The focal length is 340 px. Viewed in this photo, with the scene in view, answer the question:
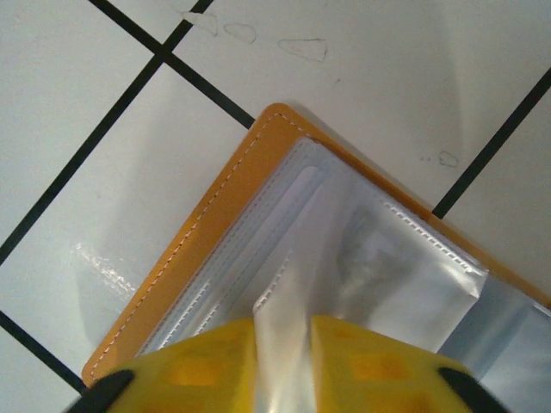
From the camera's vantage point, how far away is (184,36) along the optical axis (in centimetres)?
10.8

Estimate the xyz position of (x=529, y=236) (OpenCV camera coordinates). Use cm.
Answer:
(7.9, 0.8, 10.4)

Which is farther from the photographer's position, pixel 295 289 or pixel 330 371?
pixel 295 289

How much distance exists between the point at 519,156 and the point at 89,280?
14.1cm

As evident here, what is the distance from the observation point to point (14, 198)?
0.358ft

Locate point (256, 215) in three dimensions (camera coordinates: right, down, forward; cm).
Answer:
(-0.6, 0.2, 10.2)

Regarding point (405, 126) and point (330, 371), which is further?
point (405, 126)

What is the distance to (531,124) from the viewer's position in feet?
0.34

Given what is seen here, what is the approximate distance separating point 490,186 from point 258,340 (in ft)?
0.28

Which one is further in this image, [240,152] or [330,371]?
[240,152]

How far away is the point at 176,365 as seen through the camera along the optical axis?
2.71 inches

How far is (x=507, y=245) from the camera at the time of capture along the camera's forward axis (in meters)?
0.10

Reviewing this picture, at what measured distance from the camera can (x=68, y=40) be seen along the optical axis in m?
0.11

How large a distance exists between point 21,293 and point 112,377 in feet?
0.23

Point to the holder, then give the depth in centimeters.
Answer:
[194,232], 10.6 centimeters

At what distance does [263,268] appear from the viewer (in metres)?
0.10

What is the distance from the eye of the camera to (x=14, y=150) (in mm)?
109

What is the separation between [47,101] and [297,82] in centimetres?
8.1
